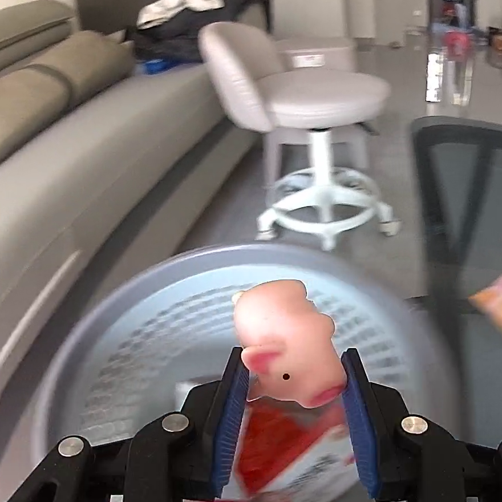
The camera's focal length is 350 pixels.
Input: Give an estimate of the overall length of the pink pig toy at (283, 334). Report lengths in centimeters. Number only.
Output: 4.3
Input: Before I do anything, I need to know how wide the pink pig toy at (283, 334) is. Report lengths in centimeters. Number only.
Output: 2.8
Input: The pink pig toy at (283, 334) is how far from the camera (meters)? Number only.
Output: 0.106
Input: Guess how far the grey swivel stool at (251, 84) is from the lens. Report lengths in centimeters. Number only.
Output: 55.7
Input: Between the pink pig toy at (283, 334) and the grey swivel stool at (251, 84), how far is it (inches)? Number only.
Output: 22.6
